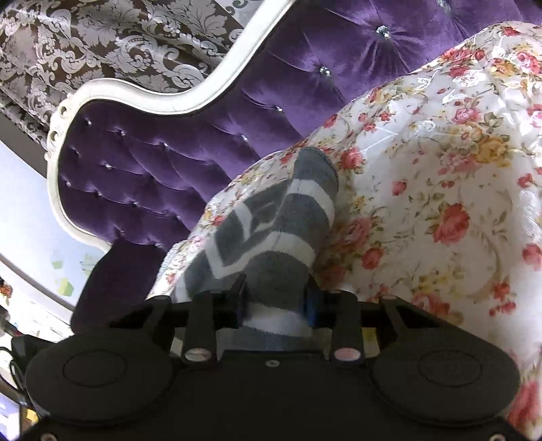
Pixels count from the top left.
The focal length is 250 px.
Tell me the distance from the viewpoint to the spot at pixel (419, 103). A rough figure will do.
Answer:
~0.18 m
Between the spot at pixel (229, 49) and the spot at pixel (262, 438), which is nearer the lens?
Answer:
the spot at pixel (262, 438)
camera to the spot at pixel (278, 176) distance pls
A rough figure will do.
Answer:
~0.32 m
